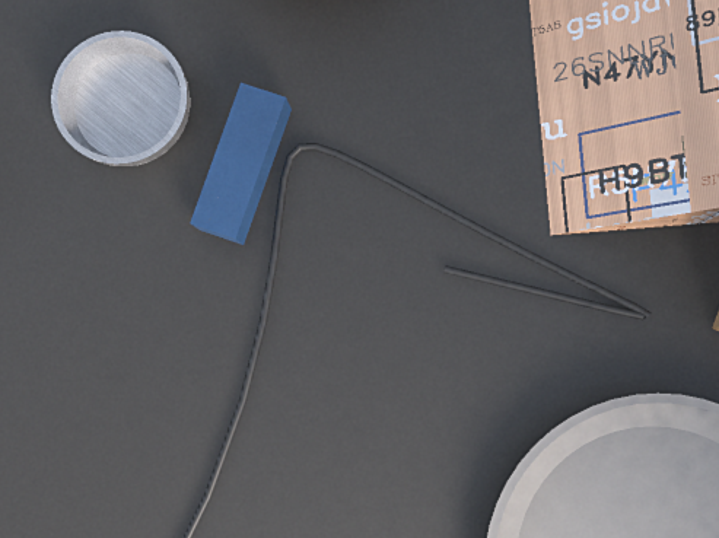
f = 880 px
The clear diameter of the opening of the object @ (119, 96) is 5.4 centimeters.
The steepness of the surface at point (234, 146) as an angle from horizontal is 0°.
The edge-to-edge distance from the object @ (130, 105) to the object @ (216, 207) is 1.9 centimeters.
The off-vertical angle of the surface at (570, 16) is 59°.
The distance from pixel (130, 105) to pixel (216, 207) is 6.7 centimeters.
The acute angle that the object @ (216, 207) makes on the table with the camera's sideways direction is 71°.
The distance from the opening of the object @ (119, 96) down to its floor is 1.3 centimeters.
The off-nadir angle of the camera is 8°.
